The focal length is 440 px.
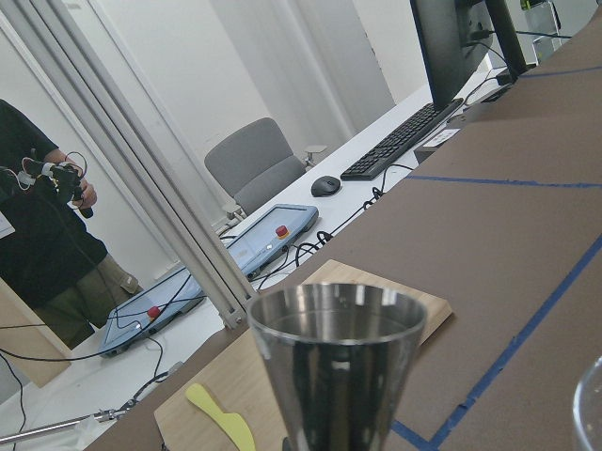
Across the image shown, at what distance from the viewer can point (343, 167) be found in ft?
4.539

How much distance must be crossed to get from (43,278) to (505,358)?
1.467 m

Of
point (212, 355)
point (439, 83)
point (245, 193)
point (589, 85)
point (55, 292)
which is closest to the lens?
point (212, 355)

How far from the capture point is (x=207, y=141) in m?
2.590

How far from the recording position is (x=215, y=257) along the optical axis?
0.646 m

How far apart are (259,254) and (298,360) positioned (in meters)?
0.896

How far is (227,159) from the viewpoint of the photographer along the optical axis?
220.6 cm

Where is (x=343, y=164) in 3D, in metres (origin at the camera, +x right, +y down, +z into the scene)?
(0.136, -0.203, 1.401)

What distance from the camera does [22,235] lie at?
1.410m

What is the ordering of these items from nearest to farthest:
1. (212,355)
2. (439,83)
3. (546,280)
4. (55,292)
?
(546,280)
(212,355)
(439,83)
(55,292)

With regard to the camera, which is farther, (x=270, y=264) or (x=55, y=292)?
(x=55, y=292)

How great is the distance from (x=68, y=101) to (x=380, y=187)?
0.761 metres

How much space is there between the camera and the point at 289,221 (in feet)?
3.759

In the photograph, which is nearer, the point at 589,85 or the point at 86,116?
the point at 86,116

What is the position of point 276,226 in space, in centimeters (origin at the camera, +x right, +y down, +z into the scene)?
(-6.7, -0.3, 116.2)

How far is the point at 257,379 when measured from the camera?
52.4 cm

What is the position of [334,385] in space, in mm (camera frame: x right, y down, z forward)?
(13, 62, 171)

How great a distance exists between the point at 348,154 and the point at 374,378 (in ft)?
4.410

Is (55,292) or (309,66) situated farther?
(309,66)

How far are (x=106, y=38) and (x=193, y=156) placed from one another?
74.3 cm

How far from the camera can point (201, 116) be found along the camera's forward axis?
100.69 inches

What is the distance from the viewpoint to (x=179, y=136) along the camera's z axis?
2.498 metres

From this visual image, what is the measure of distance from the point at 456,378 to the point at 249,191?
1.872 metres
